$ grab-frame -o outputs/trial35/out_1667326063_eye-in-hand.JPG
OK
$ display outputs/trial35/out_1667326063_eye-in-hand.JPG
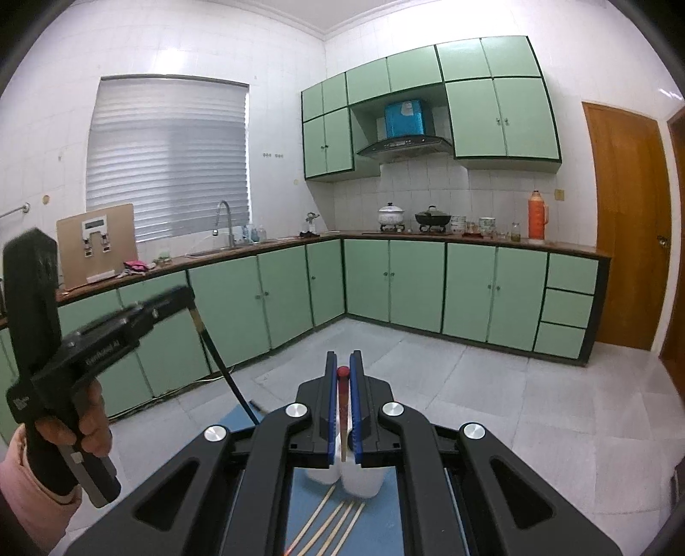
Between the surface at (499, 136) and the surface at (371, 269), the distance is 148 centimetres.
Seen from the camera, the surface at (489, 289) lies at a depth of 159 centimetres.
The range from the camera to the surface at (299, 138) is 239 centimetres.
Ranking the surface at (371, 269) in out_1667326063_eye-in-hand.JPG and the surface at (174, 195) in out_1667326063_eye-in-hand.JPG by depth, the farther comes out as the surface at (371, 269) in out_1667326063_eye-in-hand.JPG.
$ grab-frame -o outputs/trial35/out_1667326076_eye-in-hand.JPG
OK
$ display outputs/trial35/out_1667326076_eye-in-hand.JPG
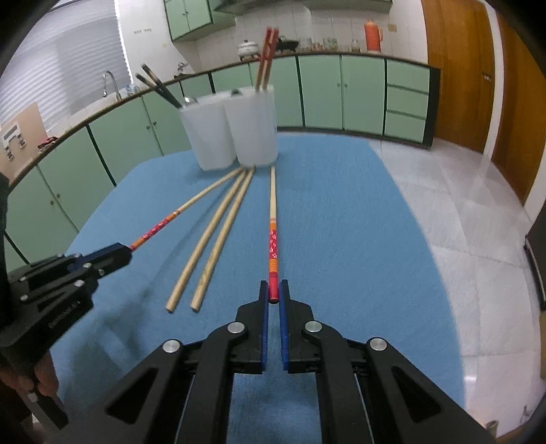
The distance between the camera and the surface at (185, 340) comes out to 14 centimetres.
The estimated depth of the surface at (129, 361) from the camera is 13 centimetres.
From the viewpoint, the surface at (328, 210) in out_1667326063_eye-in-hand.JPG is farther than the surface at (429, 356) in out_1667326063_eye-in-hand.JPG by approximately 117 centimetres.
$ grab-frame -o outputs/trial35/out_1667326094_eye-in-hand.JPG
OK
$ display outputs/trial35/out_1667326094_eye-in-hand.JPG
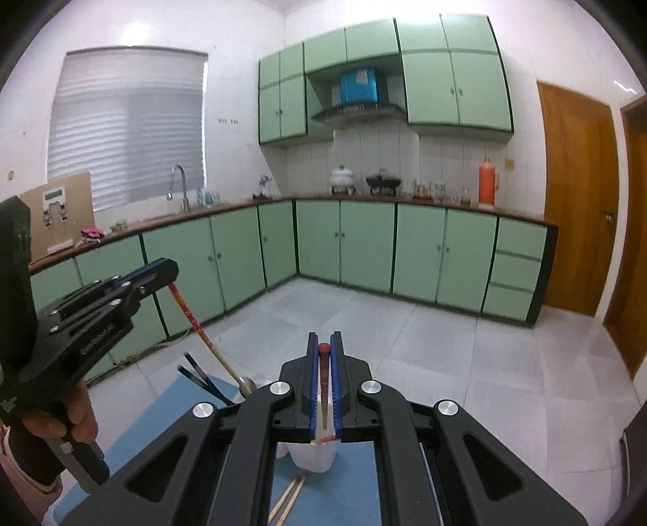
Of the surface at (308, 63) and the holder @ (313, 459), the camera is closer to the holder @ (313, 459).
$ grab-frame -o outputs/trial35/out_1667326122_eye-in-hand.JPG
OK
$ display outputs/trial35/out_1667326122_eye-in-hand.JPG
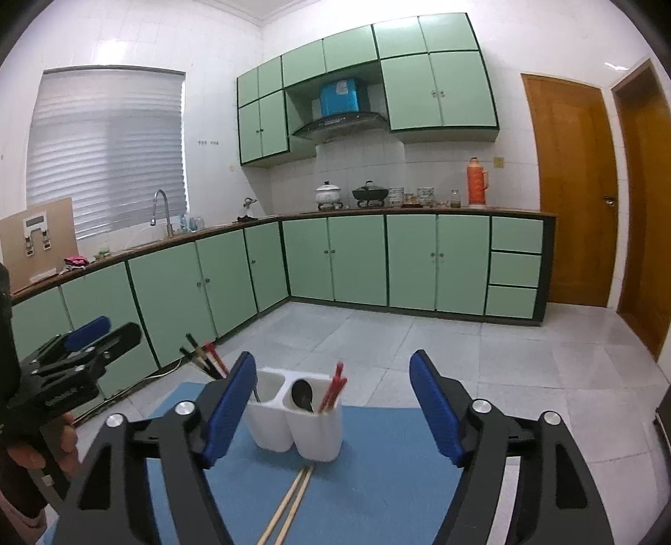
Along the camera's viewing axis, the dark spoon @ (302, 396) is 34 centimetres out.
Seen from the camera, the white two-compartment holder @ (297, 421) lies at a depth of 30 centimetres.
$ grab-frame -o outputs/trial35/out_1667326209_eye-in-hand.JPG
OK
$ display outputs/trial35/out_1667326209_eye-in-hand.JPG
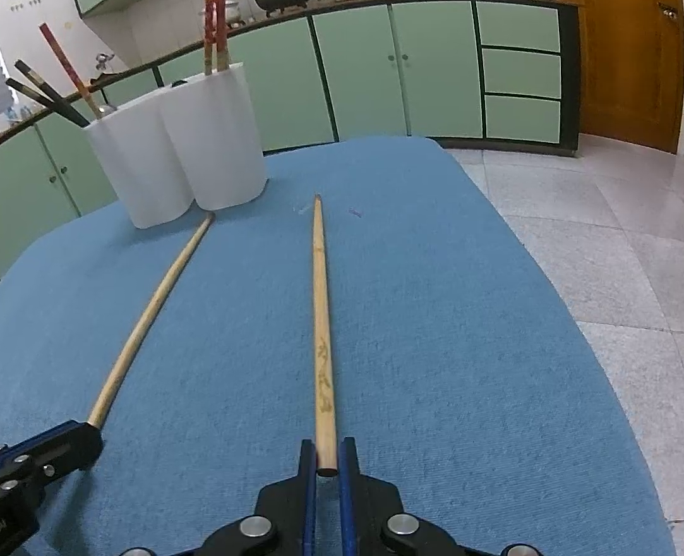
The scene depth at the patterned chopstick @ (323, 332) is 17 centimetres.
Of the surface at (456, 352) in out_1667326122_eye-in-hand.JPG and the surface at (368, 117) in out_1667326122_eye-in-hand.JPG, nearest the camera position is the surface at (456, 352) in out_1667326122_eye-in-hand.JPG.
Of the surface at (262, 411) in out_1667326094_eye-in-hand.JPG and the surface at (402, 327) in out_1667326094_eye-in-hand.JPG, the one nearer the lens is the surface at (262, 411) in out_1667326094_eye-in-hand.JPG.
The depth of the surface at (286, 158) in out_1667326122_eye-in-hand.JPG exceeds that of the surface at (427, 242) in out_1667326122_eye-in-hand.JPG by 73 centimetres.
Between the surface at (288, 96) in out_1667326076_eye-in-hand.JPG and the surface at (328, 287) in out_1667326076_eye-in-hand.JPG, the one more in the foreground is the surface at (328, 287) in out_1667326076_eye-in-hand.JPG.
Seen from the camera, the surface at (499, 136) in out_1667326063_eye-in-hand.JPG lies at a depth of 131 centimetres.
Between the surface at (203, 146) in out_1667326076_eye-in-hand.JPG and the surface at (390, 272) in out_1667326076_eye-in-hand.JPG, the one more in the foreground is the surface at (390, 272) in out_1667326076_eye-in-hand.JPG.
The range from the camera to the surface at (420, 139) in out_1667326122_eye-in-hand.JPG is 187 centimetres.
